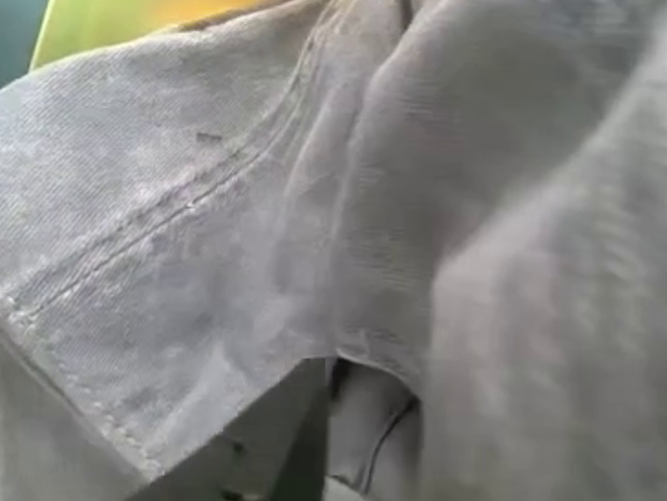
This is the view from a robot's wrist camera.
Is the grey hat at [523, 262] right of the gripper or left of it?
The lateral correction needed for the grey hat at [523, 262] is to the right.

